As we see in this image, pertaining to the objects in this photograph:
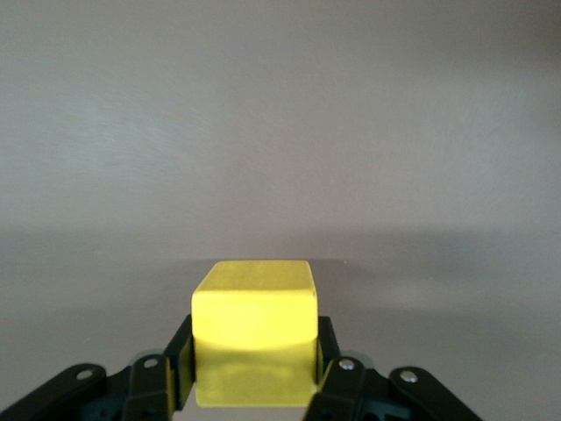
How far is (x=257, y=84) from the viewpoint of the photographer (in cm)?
20.7

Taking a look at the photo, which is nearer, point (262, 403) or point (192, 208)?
point (262, 403)

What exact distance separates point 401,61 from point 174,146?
0.148 meters

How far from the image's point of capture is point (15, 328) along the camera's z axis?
0.221 metres

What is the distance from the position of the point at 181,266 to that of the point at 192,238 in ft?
0.065

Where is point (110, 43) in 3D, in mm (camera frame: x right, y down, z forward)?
(-106, -103, 206)

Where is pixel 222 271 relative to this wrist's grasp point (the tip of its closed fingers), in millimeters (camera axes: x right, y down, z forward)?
(-19, -31, 2)

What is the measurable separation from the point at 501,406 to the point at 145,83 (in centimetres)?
30.8

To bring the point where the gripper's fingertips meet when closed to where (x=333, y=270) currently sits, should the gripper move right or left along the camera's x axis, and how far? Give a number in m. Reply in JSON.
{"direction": "right", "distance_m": 0.043}

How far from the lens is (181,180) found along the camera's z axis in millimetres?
212

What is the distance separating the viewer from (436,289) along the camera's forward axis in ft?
0.706

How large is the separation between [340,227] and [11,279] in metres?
0.215

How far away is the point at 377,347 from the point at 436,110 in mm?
154

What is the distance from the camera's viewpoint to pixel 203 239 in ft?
0.705

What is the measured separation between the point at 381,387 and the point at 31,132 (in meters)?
0.240

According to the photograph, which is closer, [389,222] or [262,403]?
[262,403]

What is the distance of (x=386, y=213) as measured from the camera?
21.2 cm

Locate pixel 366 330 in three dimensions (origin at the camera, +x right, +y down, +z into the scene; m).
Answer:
(0.054, 0.076, 0.218)

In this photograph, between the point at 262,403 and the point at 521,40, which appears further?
the point at 521,40

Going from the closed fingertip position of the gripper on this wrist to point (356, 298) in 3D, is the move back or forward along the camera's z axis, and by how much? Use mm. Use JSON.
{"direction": "forward", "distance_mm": 53}

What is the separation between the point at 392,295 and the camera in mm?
216

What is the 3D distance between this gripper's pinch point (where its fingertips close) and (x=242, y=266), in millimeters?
36

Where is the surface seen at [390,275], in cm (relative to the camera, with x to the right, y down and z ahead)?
(6.8, 4.1, 21.5)

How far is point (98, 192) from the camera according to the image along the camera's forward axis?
213 millimetres

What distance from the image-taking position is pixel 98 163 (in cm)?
21.2
